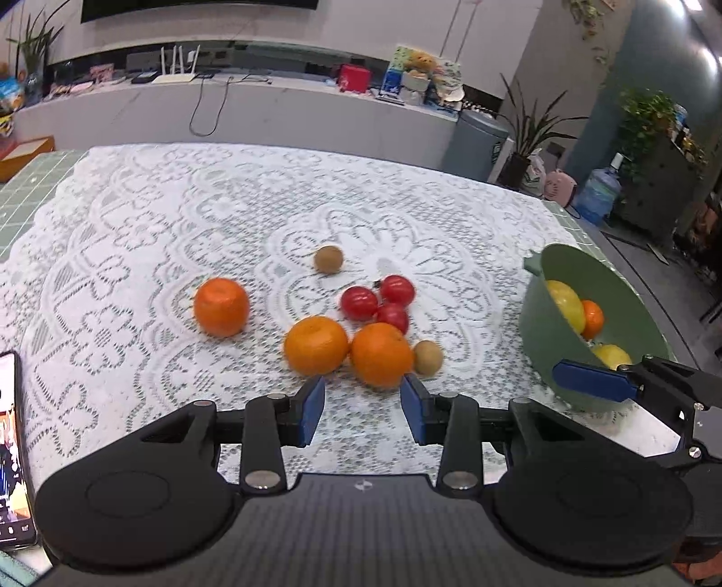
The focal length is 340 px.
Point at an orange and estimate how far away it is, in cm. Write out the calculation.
Position in the image: (317, 343)
Edge pixels: (287, 359), (345, 332)
Size in the image = √((345 - 287)² + (359 - 332)²) = 64 px
Actual size ≈ 4.4 cm
Depth = focal length × actual size / size in the image = 340 × 4.4 / 64 = 23.4 cm
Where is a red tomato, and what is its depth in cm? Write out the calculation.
Position in the image: (359, 302)
Edge pixels: (340, 303), (377, 303)
Size in the image = 377 - 340 = 37 px
Actual size ≈ 3.1 cm
Depth = focal length × actual size / size in the image = 340 × 3.1 / 37 = 28.5 cm
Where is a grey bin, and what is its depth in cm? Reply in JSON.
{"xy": [477, 141], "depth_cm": 137.1}
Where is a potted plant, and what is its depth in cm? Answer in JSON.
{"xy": [532, 131], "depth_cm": 163.9}
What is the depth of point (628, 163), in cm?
181.2
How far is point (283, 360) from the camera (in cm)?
24.5
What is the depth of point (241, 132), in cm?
133.7
